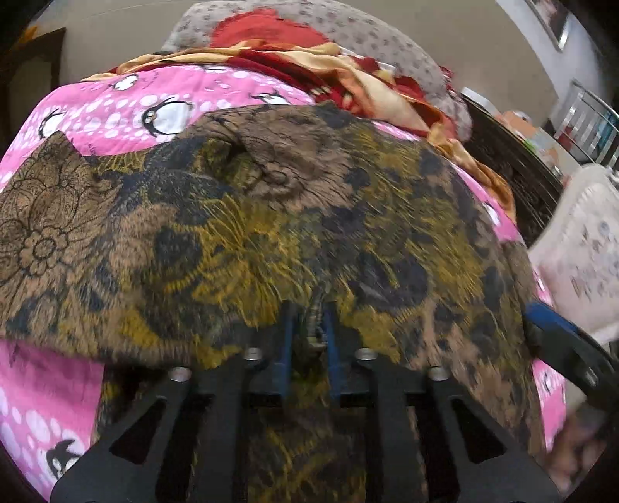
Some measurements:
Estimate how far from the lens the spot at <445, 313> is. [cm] 16.5 cm.
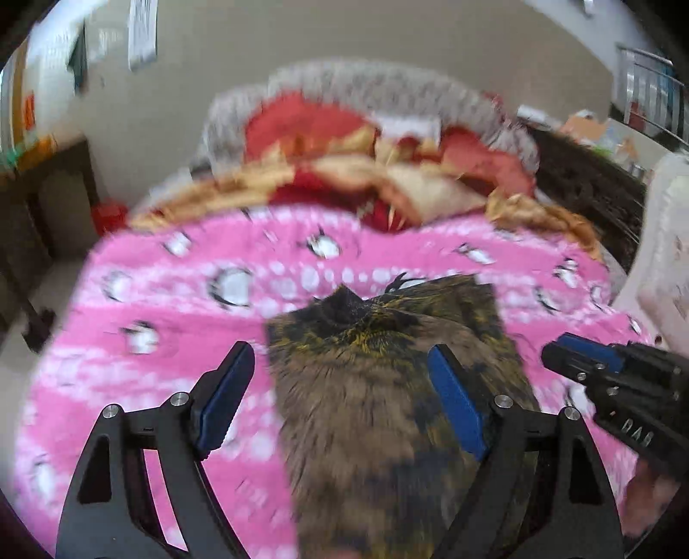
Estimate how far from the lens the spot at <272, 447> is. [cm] 17.2 cm.
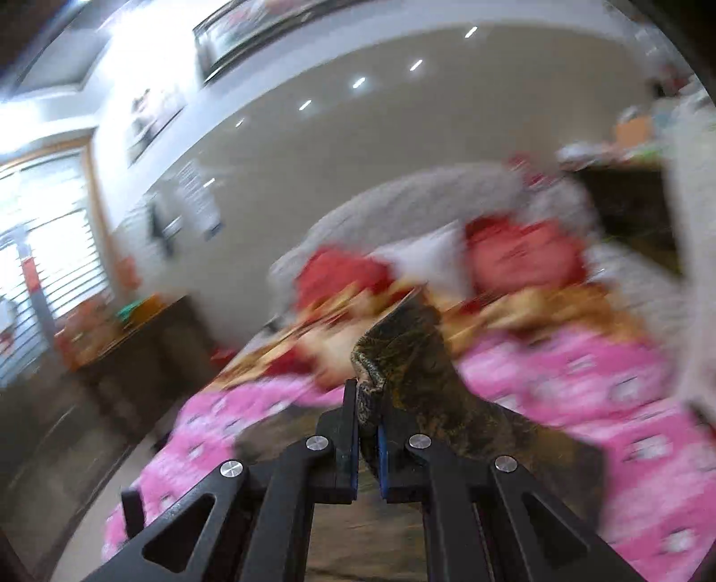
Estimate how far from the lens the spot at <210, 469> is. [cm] 41.0 cm.
